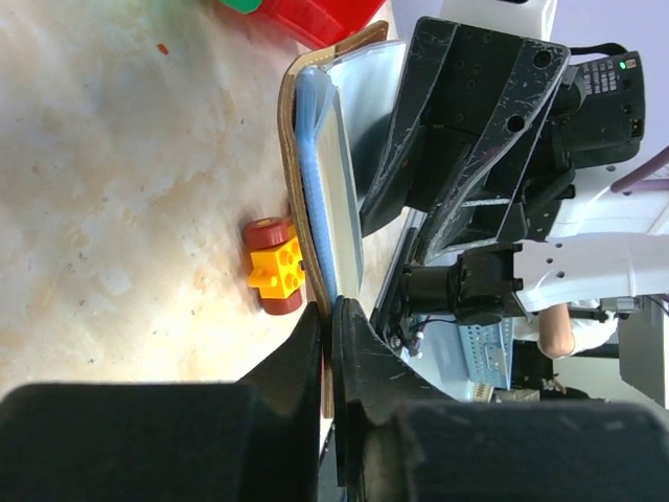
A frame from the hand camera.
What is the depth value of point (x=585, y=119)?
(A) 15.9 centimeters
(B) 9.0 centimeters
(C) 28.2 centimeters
C
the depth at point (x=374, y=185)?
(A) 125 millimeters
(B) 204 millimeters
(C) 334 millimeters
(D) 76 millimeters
B
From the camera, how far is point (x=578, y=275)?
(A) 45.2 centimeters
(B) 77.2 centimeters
A
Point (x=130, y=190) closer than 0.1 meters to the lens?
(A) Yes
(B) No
B
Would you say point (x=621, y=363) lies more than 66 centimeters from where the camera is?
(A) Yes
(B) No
A
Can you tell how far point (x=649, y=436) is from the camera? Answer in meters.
0.032 meters
